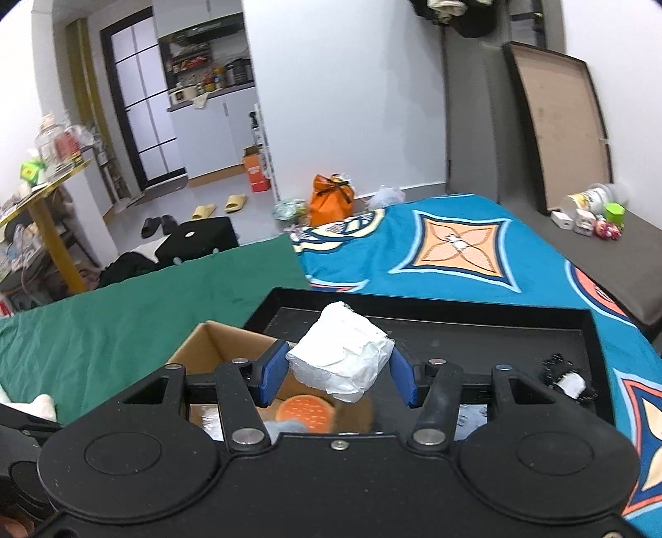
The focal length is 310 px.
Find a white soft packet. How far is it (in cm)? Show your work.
Pixel: (343, 351)
Endpoints: (315, 388), (367, 319)
Span in pixels = sqrt((367 - 315)^2 + (388 - 319)^2) = 86 px
Actual span: about 3.6 cm
Depth = focal length * actual span / span in pixels = 310 * 3.6 / 86 = 13.0 cm
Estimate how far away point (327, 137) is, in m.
1.355
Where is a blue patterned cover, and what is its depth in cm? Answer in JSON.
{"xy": [458, 247], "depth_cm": 45.5}
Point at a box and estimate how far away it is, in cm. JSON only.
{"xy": [251, 154], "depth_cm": 192.9}
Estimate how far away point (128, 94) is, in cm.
212.0
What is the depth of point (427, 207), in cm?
56.6
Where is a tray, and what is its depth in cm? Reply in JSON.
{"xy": [476, 337], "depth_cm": 31.4}
